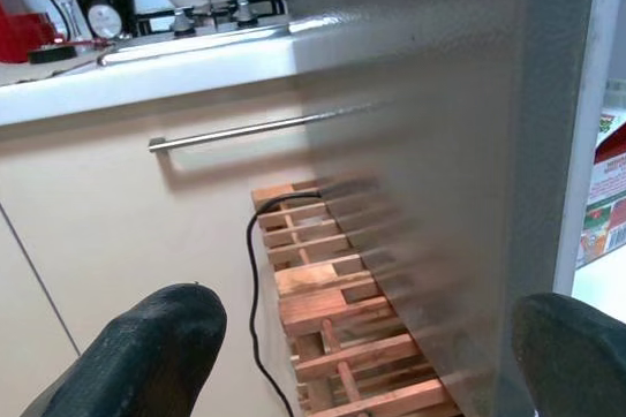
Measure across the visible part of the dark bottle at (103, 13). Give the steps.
Actual span ≈ 8.6 cm
Edge pixels: (83, 13), (134, 13)
Span in pixels = 134 - 83 = 51 px
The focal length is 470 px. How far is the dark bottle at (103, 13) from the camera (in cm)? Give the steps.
Distance = focal length * actual span / span in pixels = 470 * 8.6 / 51 = 79.3 cm
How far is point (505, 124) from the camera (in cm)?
15.6
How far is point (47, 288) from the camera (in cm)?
59.1
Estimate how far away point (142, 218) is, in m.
0.572
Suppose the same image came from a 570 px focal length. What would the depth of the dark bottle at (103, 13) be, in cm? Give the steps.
Distance = focal length * actual span / span in pixels = 570 * 8.6 / 51 = 96.1 cm
